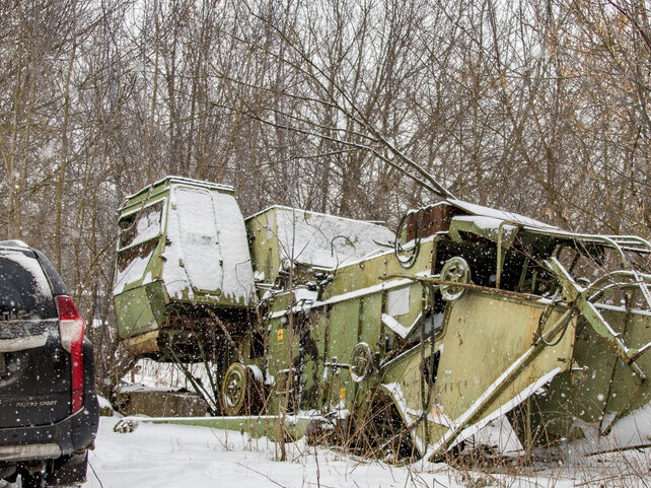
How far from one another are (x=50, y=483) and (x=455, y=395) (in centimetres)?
356

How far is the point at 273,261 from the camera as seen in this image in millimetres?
9777

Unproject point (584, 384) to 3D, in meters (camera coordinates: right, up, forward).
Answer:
(2.34, -1.28, 7.01)

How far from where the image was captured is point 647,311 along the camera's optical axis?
696cm

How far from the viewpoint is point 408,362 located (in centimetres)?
736

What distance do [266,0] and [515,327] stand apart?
37.7ft

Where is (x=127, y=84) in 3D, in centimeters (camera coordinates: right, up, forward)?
(-363, 289, 1380)

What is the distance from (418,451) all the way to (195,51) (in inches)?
378

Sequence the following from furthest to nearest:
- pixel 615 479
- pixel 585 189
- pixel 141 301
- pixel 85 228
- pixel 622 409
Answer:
pixel 85 228 → pixel 585 189 → pixel 141 301 → pixel 622 409 → pixel 615 479

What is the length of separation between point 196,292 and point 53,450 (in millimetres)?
5091

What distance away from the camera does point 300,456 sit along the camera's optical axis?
6937mm

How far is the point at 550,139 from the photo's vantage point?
48.5 feet

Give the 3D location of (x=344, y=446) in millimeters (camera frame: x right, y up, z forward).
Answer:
(162, -1801, 6625)

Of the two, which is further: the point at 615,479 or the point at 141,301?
the point at 141,301

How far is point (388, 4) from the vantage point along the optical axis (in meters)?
18.1

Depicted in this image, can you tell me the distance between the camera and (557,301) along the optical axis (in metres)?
6.15

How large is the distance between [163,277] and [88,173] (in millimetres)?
4556

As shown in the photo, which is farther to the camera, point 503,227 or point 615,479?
point 503,227

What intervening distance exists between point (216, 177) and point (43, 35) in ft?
12.8

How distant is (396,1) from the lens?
18089 millimetres

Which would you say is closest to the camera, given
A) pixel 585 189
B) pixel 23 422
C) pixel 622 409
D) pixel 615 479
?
pixel 23 422

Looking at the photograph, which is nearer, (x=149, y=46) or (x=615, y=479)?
(x=615, y=479)

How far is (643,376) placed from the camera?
268 inches
